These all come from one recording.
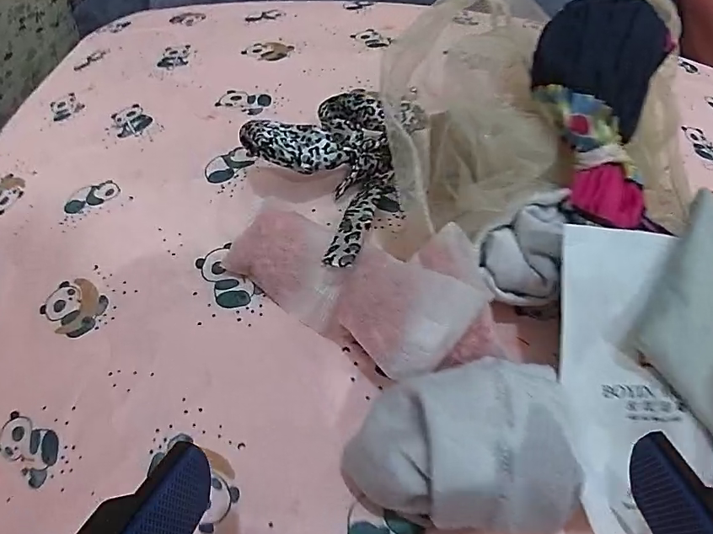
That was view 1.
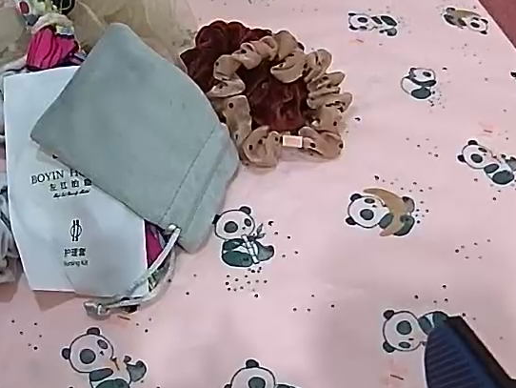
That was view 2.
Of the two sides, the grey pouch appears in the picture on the left.
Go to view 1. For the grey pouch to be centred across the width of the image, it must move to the left.
